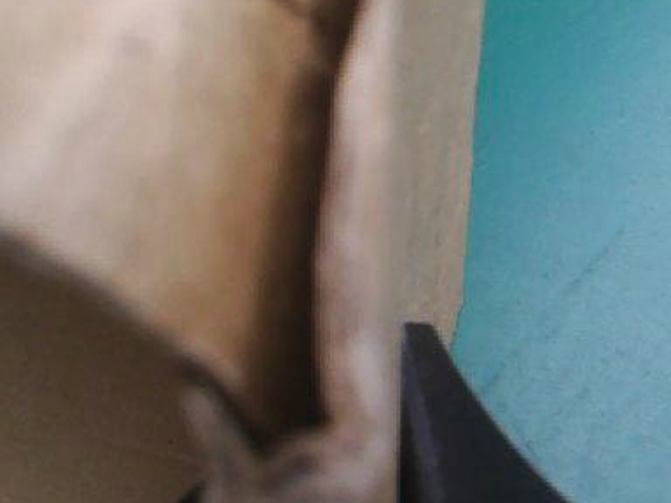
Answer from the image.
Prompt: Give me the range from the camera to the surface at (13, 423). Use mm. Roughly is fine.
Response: 208

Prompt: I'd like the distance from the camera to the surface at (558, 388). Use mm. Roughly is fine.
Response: 222

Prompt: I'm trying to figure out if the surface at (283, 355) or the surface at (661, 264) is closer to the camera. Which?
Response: surface at (283, 355)

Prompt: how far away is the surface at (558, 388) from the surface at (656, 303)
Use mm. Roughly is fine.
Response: 35

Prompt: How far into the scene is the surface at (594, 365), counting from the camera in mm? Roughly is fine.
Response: 222

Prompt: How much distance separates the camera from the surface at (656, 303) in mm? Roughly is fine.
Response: 227

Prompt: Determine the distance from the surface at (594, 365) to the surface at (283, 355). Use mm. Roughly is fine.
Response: 141

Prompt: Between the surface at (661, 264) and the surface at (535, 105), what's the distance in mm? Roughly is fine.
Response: 59

